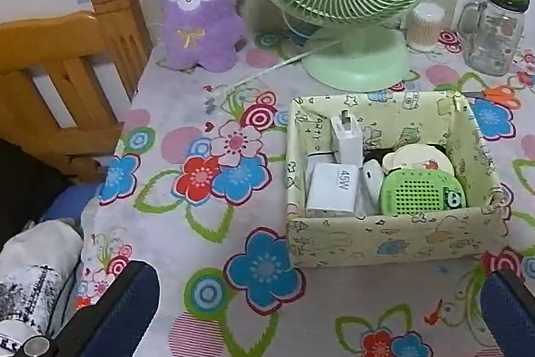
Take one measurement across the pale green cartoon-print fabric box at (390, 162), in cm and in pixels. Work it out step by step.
Actual span ≈ 17.8 cm
Edge pixels: (386, 91), (397, 261)
Span in the image = √((397 − 386)² + (261 − 91)²) = 170 px
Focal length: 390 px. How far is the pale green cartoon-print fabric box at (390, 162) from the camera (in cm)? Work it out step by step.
Depth = focal length × actual span / span in the image = 390 × 17.8 / 170 = 40.8 cm
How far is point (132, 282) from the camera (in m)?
0.09
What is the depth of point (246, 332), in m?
0.34
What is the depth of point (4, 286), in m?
0.46
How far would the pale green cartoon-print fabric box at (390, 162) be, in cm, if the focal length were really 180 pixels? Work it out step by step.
Depth = focal length × actual span / span in the image = 180 × 17.8 / 170 = 18.8 cm
